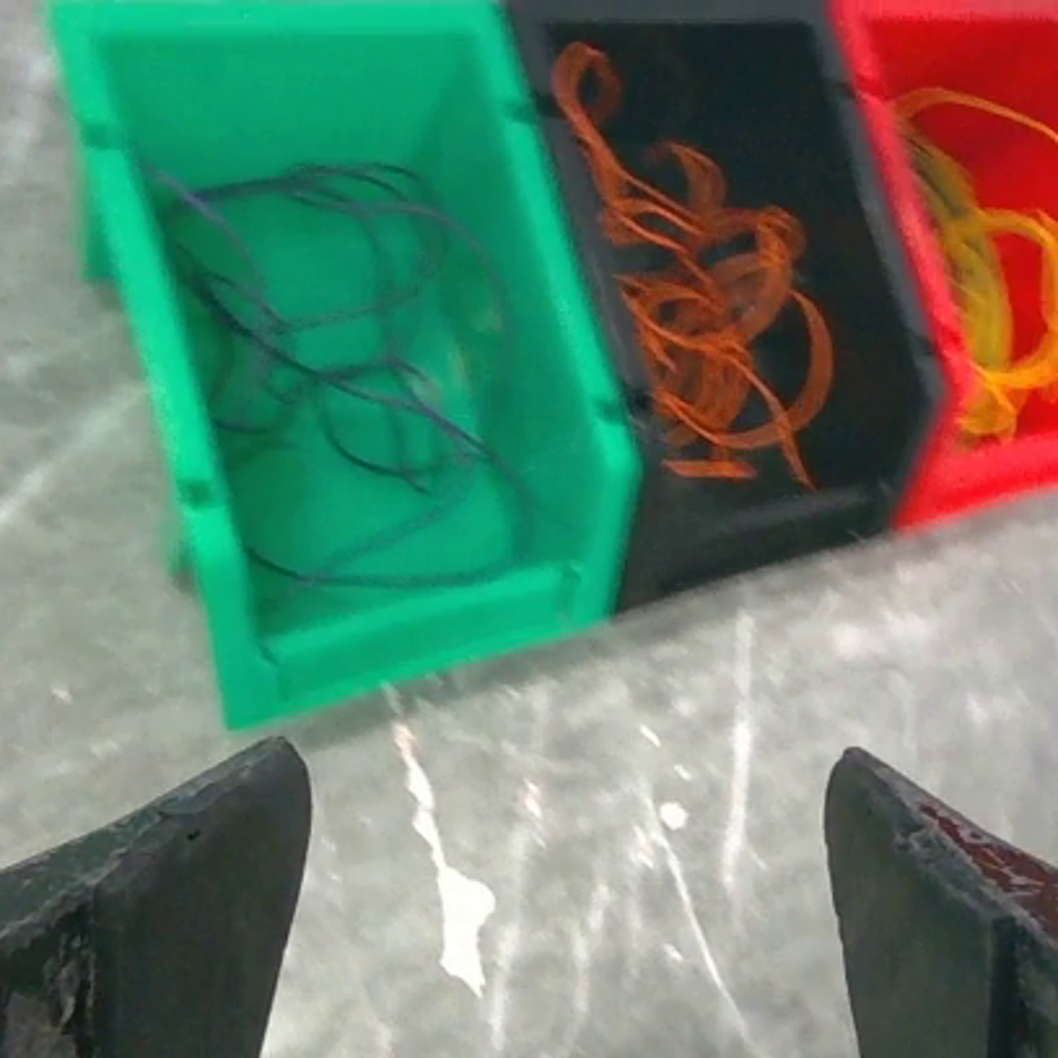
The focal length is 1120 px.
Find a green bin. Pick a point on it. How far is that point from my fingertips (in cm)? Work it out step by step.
Where the fingertips would meet: pixel (563, 761), depth ≈ 14.9 cm
Green bin: pixel (226, 92), depth ≈ 30.1 cm
Ahead = object depth - fingertip depth = 30.1 - 14.9 = 15.2 cm
Right of the fingertips ≈ -9.8 cm
Down from the fingertips ≈ -16.3 cm
Straight-line distance = √(ahead² + right² + down²) = √(15.2² + (-9.8)² + (-16.3)²) = 24.3 cm
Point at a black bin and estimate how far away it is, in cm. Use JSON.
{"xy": [729, 71], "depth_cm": 36.9}
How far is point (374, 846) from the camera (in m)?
0.35
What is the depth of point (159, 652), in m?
0.33
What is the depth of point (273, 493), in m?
0.34
